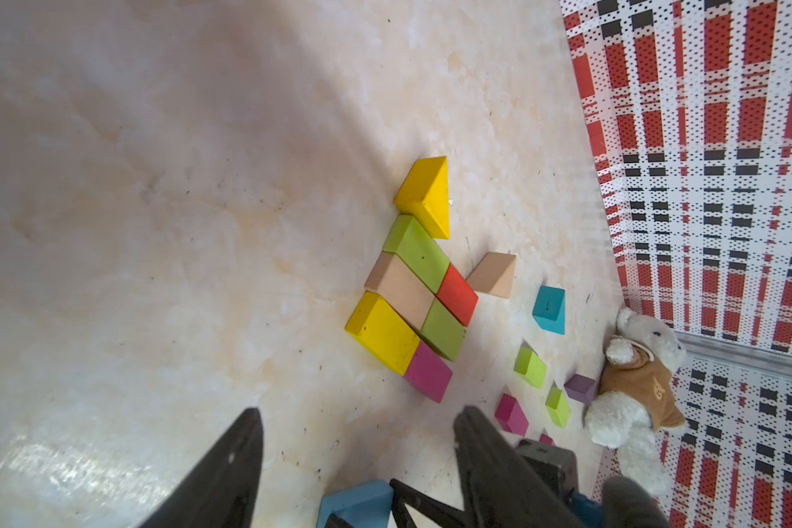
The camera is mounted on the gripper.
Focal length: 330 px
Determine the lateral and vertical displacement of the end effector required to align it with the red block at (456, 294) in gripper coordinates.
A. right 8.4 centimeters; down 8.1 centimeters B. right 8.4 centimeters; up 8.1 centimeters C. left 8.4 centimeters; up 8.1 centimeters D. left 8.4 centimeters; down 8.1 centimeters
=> A
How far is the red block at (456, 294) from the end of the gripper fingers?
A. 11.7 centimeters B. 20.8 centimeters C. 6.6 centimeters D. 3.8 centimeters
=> B
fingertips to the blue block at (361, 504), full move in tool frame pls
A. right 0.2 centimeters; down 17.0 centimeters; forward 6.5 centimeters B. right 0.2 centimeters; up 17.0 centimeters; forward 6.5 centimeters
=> A
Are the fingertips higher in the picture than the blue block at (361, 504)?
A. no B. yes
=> B
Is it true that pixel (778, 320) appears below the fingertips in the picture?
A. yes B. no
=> B
